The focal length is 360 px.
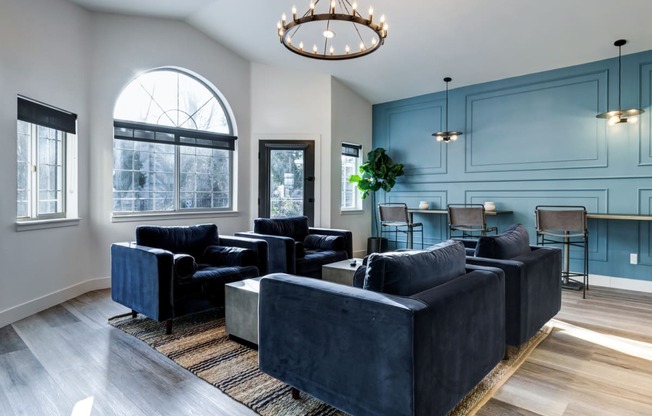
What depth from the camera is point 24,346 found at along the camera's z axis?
101 inches

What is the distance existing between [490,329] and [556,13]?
3637mm

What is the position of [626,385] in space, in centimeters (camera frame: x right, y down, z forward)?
(173, 102, 210)

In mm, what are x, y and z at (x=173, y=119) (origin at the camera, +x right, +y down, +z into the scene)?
(-2055, -1193, 4918)

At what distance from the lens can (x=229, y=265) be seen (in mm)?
3361

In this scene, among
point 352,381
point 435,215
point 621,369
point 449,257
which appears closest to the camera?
point 352,381

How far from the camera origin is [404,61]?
5.14 meters

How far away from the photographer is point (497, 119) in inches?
211

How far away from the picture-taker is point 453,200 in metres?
5.79

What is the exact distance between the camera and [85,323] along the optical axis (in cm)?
304

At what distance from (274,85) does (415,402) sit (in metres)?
5.17

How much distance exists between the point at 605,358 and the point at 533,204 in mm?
2969

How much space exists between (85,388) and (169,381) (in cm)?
44

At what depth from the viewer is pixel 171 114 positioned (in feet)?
16.1

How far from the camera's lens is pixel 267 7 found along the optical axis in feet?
14.1

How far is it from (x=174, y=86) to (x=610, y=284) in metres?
6.12

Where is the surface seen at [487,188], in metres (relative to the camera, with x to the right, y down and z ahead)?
(2.41, -0.29, 5.44)

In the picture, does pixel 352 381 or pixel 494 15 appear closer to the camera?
pixel 352 381

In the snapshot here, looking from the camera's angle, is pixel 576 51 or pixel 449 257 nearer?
pixel 449 257

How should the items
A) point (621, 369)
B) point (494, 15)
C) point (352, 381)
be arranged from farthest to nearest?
point (494, 15)
point (621, 369)
point (352, 381)

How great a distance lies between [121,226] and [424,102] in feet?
15.9

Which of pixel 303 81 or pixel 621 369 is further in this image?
pixel 303 81

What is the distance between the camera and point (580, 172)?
4676 mm
